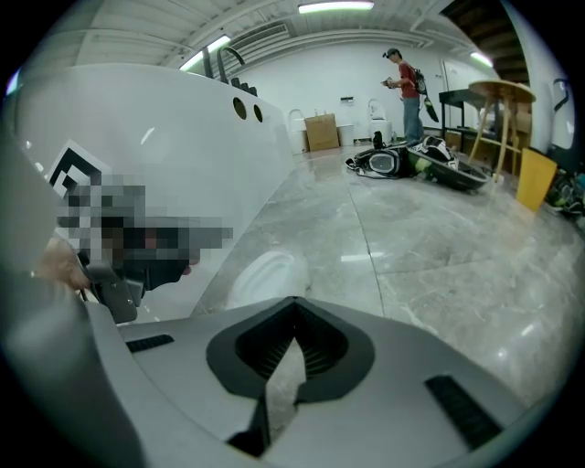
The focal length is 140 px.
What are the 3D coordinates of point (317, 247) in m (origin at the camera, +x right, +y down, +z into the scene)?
(0.061, 0.042, 0.340)

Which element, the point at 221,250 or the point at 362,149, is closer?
the point at 221,250

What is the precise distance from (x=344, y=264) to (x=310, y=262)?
0.243ft

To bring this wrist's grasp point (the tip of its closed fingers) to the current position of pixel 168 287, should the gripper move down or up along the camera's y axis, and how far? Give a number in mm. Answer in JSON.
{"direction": "down", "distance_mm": 62}

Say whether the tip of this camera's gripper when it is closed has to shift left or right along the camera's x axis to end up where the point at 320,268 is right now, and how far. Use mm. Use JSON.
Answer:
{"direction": "right", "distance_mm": 64}

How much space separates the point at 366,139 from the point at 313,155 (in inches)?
73.08

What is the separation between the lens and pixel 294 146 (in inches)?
99.08

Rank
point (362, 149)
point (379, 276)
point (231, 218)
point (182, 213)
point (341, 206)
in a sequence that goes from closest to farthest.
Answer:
point (379, 276)
point (182, 213)
point (231, 218)
point (341, 206)
point (362, 149)

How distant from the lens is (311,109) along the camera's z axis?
2.421 metres

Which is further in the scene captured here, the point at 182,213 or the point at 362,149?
the point at 362,149

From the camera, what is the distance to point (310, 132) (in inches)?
88.96

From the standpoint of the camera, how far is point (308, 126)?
220.9 centimetres

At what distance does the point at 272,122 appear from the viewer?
801 millimetres

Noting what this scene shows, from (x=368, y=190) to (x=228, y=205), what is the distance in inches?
21.65

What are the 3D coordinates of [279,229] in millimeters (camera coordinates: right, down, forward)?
(-46, -2, 446)

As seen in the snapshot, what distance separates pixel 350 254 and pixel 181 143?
0.487m

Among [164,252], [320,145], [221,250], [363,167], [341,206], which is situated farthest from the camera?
[320,145]

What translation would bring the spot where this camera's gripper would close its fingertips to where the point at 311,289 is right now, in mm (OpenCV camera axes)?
(41, 59, 144)

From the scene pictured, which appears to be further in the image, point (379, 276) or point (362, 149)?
point (362, 149)

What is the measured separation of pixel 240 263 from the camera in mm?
353

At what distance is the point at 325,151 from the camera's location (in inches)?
80.74

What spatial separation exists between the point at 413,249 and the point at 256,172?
0.636 metres

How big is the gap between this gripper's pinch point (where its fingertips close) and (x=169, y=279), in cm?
14.8

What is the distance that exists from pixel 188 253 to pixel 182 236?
0.018 m

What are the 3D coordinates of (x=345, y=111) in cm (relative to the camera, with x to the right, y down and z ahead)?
(113.6, -256.3, 233.6)

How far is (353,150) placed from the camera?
1662mm

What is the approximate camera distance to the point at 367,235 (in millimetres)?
329
